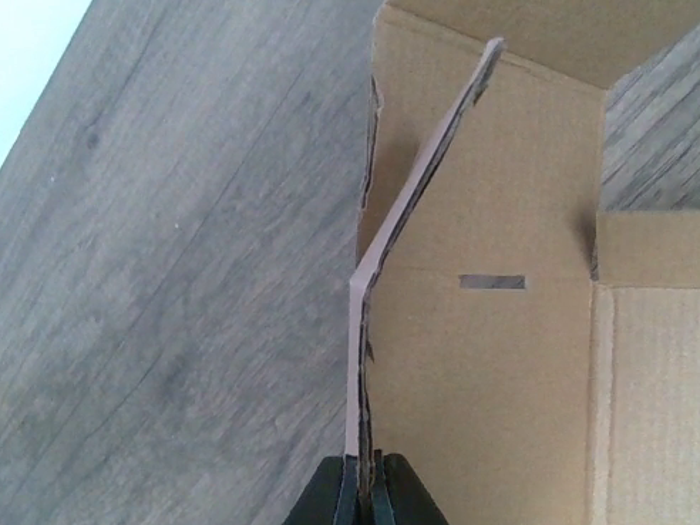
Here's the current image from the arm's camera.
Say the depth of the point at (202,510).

0.300 meters.

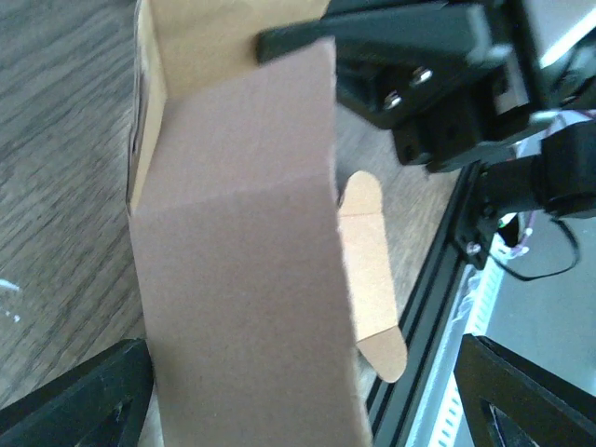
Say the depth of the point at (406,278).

0.358 meters.

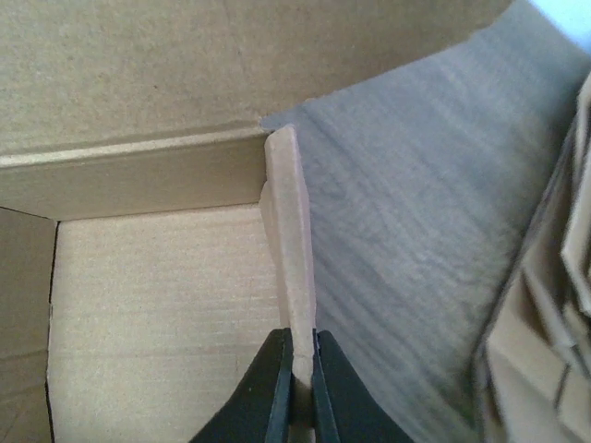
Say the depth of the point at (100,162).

0.092 meters.

